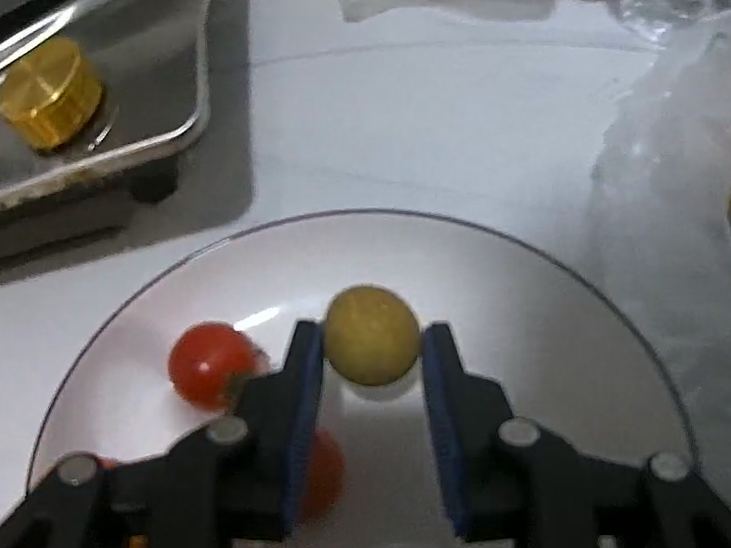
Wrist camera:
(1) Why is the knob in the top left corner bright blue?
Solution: The knob in the top left corner is not blue; it is gold.
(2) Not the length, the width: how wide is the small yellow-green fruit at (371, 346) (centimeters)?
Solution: 2.3
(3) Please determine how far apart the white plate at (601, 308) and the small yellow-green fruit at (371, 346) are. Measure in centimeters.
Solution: 6.3
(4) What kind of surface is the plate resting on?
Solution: A white countertop or tabletop
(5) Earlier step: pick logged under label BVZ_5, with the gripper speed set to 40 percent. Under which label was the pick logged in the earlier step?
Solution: BVZ_5
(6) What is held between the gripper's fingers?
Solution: A small round yellow-green fruit
